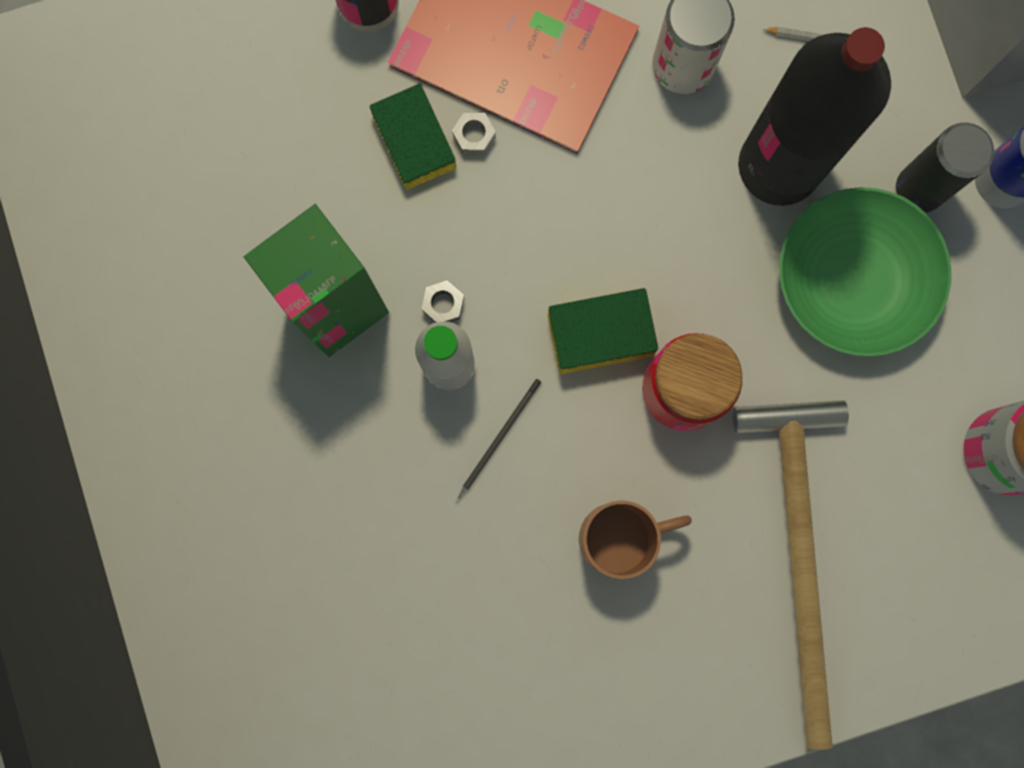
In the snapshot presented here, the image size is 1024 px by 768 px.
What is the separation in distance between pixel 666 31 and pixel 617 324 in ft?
0.932

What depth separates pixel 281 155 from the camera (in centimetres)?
127.5

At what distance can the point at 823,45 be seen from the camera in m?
1.017

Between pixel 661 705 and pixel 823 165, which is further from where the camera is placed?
pixel 661 705

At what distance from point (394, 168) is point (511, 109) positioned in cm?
13.5

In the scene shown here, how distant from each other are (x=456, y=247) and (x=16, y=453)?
0.466 metres

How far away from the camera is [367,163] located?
4.180 feet

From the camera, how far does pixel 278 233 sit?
3.439 feet

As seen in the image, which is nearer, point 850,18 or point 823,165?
point 823,165

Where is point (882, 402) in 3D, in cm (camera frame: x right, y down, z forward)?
(37.4, 1.9, 124.3)

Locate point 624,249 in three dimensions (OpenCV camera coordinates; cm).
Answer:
(11.6, -13.8, 126.2)

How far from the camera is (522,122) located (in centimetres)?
126.7

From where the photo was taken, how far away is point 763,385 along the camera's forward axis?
1.245 metres

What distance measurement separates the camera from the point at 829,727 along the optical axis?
1.183 meters

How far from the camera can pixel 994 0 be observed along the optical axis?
1159mm

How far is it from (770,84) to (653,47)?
5.04 inches
